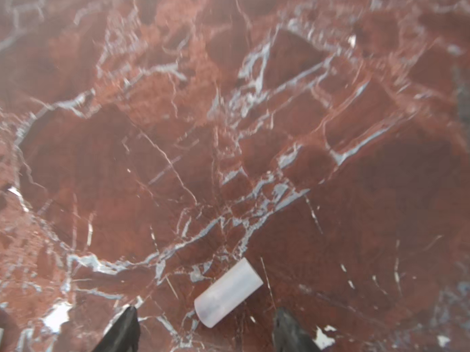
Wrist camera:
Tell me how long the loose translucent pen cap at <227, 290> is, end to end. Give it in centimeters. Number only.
4.0

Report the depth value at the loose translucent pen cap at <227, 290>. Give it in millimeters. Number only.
120

